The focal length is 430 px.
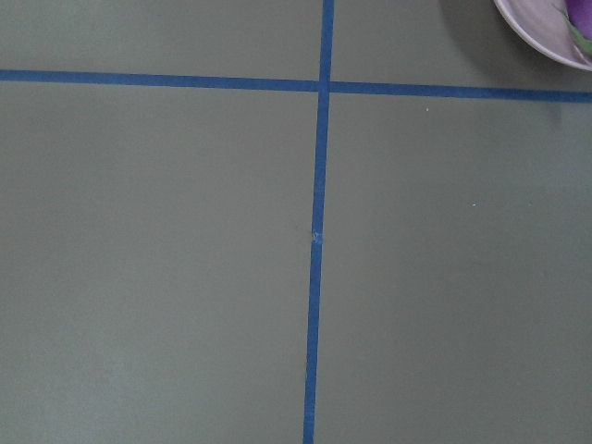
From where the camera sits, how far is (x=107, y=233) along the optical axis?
0.393m

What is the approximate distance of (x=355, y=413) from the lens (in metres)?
0.399

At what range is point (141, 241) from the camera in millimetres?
393

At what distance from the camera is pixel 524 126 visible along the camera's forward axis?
381mm

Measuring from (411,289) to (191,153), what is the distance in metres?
0.235

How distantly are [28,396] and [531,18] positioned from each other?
0.568 metres

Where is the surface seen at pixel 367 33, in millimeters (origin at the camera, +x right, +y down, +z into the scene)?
(63, -168, 379)

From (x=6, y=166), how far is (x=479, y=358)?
1.530ft

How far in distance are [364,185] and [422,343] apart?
0.154m

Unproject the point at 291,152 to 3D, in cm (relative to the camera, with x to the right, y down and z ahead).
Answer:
(-0.4, -6.5, 38.6)

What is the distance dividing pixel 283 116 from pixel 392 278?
0.580ft

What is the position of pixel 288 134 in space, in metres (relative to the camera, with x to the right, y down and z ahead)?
(-0.007, -0.081, 0.385)

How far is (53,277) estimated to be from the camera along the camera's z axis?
397 mm

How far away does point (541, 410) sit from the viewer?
39.5 centimetres

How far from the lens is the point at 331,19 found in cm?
37.9

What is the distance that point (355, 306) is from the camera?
0.393 meters

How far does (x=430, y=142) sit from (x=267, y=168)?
14.7cm

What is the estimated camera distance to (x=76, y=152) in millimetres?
390
